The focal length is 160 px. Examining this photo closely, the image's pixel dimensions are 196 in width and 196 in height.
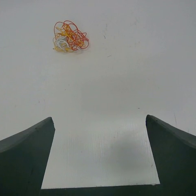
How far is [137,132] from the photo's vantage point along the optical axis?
393 mm

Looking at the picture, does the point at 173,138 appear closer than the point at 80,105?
Yes

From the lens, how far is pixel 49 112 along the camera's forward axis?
44.9cm

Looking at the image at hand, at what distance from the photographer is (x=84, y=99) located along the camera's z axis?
17.35 inches

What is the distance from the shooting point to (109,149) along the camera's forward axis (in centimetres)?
39.5

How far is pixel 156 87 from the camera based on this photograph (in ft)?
1.361

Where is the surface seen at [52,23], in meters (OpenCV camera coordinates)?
(-0.149, -0.244, 0.529)

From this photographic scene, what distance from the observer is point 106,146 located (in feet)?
1.307

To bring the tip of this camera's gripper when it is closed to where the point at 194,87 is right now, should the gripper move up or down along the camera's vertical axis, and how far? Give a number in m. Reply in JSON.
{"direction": "up", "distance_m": 0.046}

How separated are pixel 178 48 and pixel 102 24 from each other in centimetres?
23.4

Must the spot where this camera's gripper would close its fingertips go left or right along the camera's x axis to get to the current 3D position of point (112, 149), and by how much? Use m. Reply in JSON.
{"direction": "right", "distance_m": 0.033}

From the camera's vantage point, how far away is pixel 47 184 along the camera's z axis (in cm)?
39.9

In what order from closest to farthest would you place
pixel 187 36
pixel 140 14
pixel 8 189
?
pixel 8 189, pixel 187 36, pixel 140 14

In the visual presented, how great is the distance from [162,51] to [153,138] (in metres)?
0.377

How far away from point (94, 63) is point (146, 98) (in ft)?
0.576

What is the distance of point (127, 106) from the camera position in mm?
415

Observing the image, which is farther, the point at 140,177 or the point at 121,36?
the point at 121,36

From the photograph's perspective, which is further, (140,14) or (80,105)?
(140,14)

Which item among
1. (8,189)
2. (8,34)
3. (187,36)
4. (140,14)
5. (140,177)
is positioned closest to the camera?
(8,189)

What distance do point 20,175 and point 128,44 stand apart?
44.4 cm

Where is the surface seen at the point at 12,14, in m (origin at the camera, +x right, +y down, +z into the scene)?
(-0.304, -0.295, 0.571)

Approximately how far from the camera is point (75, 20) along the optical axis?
1.696ft

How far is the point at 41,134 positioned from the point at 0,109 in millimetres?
439

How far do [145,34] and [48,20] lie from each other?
1.047ft

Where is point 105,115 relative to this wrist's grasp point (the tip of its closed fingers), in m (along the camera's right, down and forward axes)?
(0.017, 0.026, 0.270)

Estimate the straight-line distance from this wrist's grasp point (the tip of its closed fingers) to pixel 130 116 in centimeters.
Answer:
27.2

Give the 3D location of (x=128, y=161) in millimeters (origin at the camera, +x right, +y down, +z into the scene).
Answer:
(73, 153, 380)
